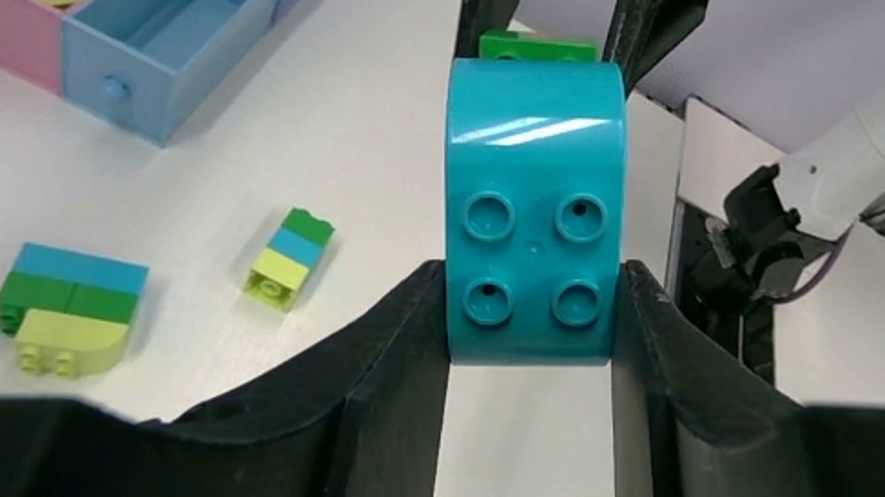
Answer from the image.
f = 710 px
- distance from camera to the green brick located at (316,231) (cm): 47.8
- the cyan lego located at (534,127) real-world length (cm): 5.4
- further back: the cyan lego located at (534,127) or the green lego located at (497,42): green lego
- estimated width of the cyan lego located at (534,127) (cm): 3.0
